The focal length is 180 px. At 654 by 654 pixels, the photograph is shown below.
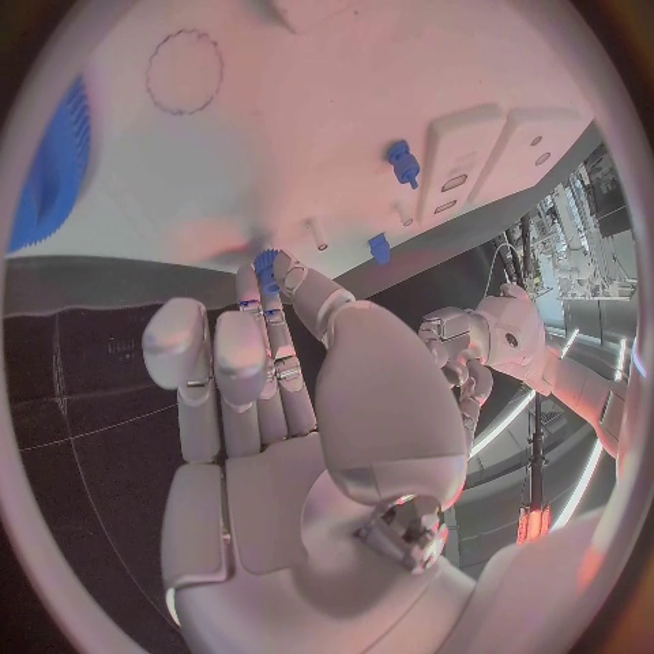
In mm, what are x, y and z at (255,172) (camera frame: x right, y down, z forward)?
(-31, -58, 72)

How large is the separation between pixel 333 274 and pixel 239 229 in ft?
0.577

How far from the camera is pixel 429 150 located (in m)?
0.081

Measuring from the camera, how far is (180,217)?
0.073 metres

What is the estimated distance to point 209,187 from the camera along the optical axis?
6.7cm

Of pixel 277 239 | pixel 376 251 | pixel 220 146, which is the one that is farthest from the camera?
pixel 376 251

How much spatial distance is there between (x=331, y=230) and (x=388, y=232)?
0.080 meters

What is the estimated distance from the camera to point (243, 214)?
0.095m

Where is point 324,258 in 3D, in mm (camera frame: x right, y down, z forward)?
(4, -62, 203)

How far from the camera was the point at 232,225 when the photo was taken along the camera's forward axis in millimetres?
99

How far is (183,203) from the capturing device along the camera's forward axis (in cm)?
6.7

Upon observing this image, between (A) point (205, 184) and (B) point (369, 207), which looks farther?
(B) point (369, 207)

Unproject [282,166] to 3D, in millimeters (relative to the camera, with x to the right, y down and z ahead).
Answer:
(-19, -62, 75)

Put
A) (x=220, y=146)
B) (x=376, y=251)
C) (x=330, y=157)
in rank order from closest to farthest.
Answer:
1. (x=220, y=146)
2. (x=330, y=157)
3. (x=376, y=251)

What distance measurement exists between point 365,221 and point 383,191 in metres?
0.036

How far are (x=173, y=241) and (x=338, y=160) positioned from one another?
0.102 m

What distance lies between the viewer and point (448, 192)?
120mm

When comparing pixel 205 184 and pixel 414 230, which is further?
pixel 414 230

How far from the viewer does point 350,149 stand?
77 millimetres

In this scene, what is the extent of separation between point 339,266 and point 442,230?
16.6 cm

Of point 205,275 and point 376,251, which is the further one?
point 376,251

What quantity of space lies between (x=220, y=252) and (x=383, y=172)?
0.121 metres

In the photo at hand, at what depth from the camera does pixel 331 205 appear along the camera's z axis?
118mm
